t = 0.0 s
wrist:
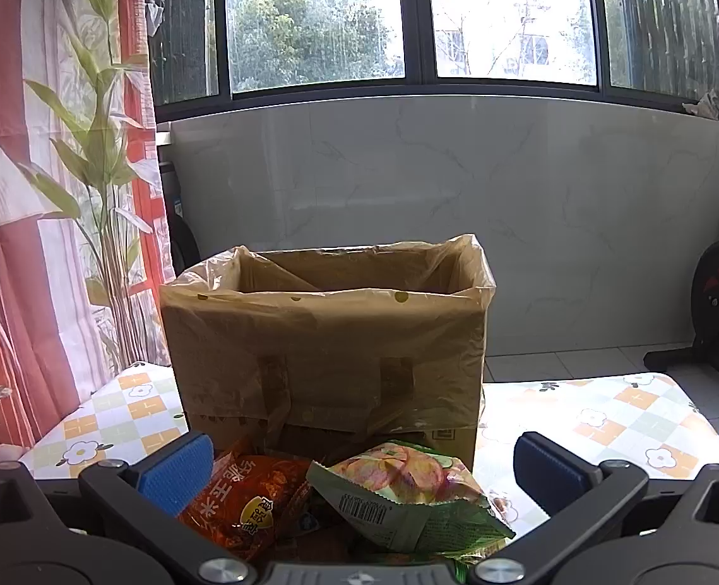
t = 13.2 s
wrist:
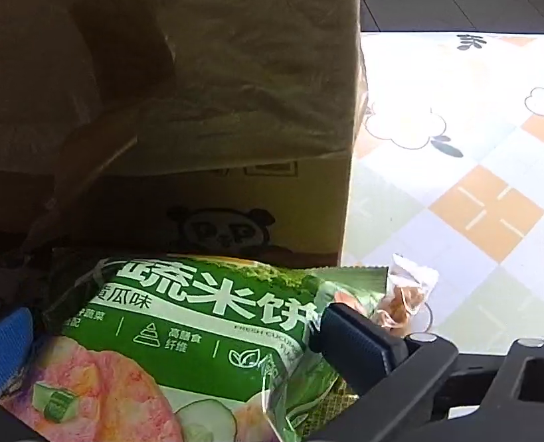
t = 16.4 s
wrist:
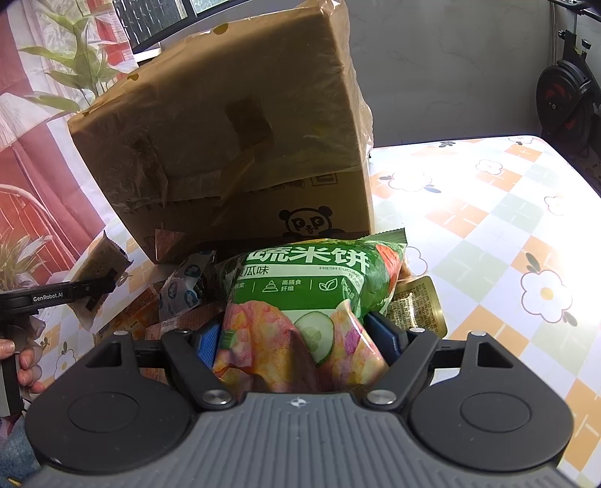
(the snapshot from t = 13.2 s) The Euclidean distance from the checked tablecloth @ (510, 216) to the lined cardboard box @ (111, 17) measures 24.4cm.
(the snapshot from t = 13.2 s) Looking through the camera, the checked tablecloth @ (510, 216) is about 27.4cm away.
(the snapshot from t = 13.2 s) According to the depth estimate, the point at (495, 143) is 31.2cm from the camera.
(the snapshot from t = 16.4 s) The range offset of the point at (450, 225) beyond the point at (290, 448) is 21.8cm.
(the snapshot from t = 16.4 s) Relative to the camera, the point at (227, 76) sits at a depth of 15.8cm.
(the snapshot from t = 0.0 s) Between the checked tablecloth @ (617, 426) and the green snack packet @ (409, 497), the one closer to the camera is the green snack packet.
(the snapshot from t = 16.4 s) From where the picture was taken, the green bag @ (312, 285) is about 10.9cm away.
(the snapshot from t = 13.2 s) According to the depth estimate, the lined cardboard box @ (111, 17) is 13.5cm from the camera.
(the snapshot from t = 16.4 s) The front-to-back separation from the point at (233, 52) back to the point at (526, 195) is 10.8cm.
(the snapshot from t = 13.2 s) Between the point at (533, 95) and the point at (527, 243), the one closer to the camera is the point at (527, 243).
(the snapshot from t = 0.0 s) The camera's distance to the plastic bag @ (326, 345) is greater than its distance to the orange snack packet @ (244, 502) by 6.3cm.
